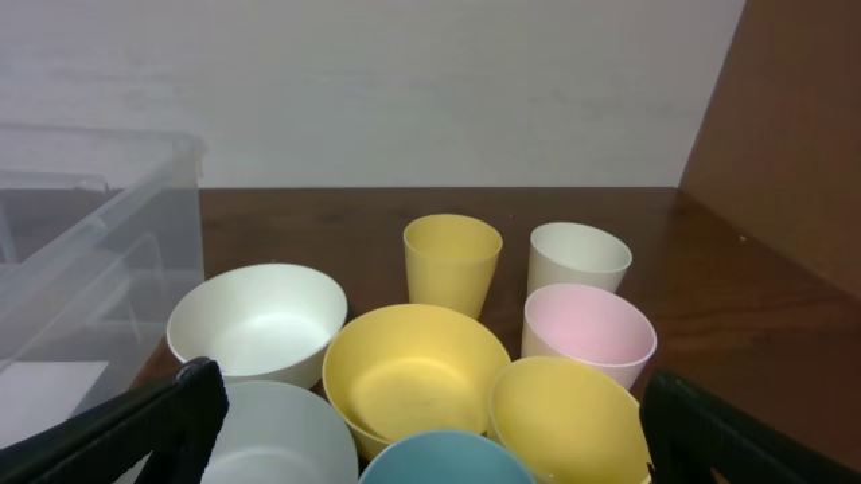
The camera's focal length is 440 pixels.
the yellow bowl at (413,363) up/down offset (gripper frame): down: 15 cm
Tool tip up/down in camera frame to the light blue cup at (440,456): down
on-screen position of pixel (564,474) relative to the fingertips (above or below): below
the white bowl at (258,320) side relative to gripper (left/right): left
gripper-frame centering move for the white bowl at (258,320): left: 14 cm, then down: 14 cm
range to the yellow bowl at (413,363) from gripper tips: 25 cm
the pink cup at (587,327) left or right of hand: right
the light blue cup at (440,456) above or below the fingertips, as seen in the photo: below
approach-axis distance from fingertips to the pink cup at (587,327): 18 cm
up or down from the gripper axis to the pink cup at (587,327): down
